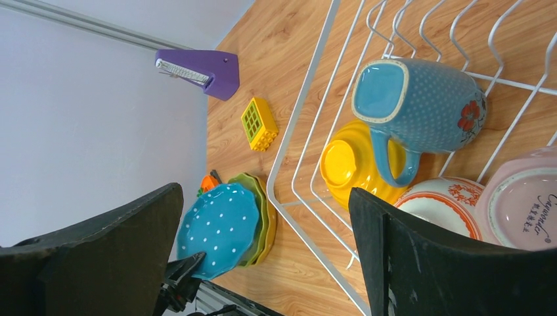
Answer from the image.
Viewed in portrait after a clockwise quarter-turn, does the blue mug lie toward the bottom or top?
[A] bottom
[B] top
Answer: [A]
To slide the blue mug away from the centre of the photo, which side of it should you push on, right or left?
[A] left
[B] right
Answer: [A]
